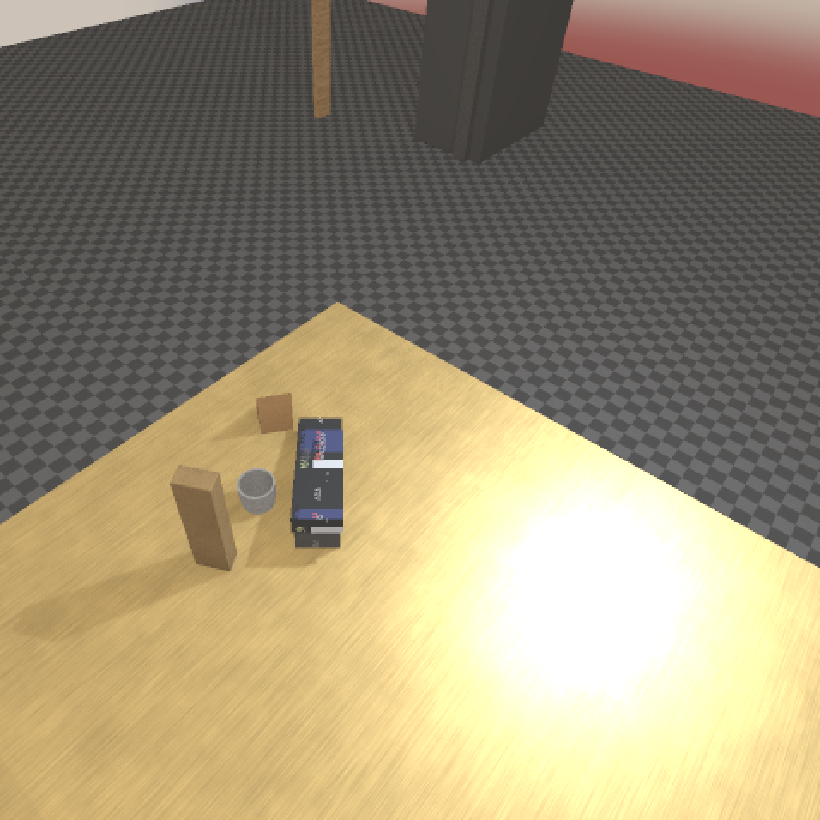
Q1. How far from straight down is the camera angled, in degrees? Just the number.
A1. 44

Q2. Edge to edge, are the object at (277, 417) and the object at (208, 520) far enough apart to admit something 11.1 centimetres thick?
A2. Yes

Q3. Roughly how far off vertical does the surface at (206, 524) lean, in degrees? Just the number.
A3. 0

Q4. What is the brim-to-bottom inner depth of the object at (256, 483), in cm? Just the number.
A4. 3.4

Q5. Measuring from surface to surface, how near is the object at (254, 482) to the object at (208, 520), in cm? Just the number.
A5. 5.8

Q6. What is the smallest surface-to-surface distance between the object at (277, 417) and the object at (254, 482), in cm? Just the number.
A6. 9.1

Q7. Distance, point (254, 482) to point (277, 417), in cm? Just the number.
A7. 10.5

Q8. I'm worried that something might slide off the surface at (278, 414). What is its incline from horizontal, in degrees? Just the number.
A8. 90

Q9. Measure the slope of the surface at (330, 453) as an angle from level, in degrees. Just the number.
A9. 12

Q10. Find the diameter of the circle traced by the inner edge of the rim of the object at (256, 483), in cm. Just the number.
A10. 4.3

